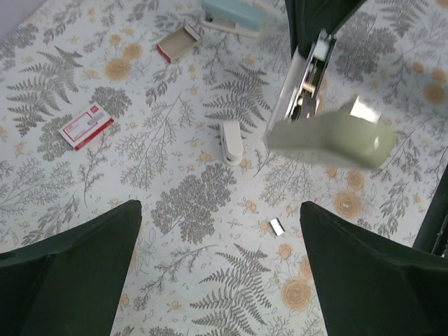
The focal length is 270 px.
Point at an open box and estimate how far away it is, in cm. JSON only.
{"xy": [179, 42], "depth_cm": 44.9}
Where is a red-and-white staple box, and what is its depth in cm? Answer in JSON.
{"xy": [85, 126], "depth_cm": 38.9}
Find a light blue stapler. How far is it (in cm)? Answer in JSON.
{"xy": [235, 17], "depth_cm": 43.0}
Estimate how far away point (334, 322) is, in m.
0.105
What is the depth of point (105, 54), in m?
0.437
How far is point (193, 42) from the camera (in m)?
0.451
